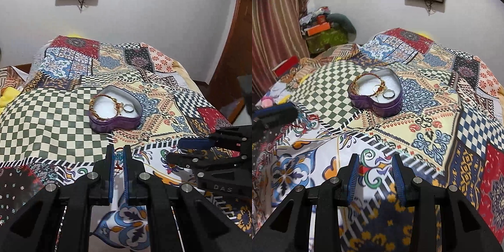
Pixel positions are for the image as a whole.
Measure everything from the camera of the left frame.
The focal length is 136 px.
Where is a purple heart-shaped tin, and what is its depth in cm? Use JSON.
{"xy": [117, 123], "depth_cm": 24.4}
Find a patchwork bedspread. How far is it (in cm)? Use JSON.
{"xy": [53, 128], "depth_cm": 22.8}
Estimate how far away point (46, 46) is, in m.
0.51
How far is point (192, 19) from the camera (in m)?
1.19
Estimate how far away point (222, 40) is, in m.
1.41
